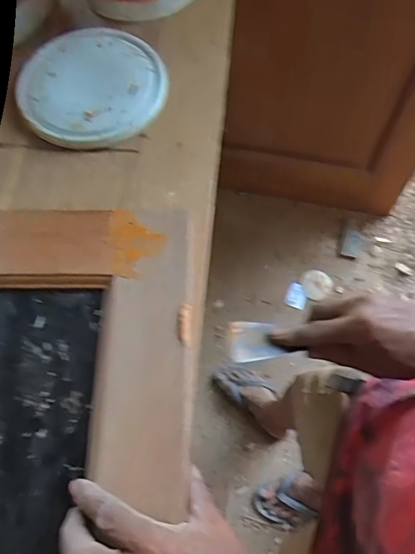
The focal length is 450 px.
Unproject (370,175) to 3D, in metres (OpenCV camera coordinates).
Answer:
(0.488, -0.305, 1.339)

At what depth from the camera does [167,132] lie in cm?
52.3

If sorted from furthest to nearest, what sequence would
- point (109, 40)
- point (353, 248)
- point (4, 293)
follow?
1. point (353, 248)
2. point (109, 40)
3. point (4, 293)

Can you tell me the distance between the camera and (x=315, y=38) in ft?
3.35

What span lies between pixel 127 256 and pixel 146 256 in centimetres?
1.8

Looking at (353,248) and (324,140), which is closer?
(324,140)

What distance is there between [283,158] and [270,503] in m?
0.96

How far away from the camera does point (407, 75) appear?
42.21 inches

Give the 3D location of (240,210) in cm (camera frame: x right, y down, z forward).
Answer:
(11.0, -22.3, 151.4)

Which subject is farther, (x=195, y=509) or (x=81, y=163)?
(x=81, y=163)

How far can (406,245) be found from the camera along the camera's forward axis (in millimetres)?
1400

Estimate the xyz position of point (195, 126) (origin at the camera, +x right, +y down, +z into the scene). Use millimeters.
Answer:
(-14, -175, 523)

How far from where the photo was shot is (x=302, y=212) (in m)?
1.49

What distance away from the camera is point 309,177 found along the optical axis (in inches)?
55.61

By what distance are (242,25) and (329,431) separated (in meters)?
0.91

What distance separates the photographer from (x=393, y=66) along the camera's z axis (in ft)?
3.44

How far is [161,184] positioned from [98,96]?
140mm

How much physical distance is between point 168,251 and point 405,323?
226 millimetres

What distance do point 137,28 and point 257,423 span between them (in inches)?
38.12

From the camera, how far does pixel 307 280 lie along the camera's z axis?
1.40m

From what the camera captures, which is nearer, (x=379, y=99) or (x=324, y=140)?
(x=379, y=99)

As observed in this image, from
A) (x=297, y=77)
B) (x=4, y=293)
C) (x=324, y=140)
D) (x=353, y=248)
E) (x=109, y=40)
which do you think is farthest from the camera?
(x=353, y=248)

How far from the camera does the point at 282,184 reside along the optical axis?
1.48 metres
